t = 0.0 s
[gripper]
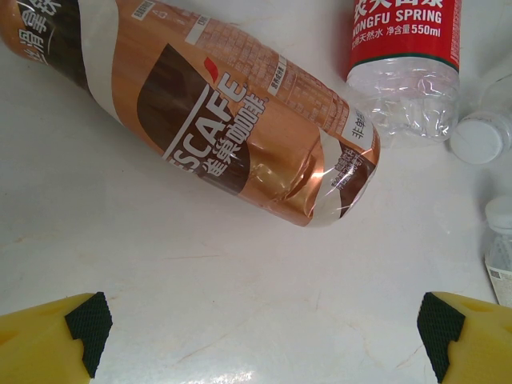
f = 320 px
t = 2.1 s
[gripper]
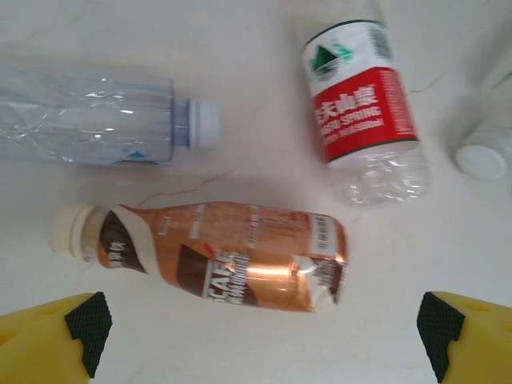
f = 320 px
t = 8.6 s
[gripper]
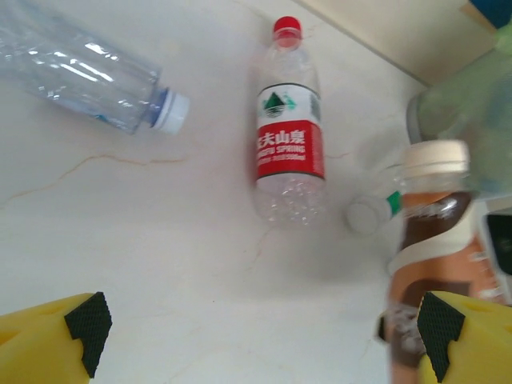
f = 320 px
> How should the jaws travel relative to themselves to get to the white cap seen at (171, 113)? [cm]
6.5 cm to the left; 2.4 cm up; 16.3 cm forward
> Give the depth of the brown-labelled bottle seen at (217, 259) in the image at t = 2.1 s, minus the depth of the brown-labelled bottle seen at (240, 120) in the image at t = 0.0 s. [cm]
5.7 cm
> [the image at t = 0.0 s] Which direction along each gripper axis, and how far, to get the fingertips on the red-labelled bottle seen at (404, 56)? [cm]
7.5 cm to the right; 6.5 cm up; 10.9 cm forward
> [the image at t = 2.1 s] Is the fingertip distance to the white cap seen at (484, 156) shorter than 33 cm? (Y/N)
Y
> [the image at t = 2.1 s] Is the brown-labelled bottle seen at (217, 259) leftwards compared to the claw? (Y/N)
Y
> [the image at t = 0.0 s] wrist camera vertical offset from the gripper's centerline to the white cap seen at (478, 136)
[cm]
0.7 cm up
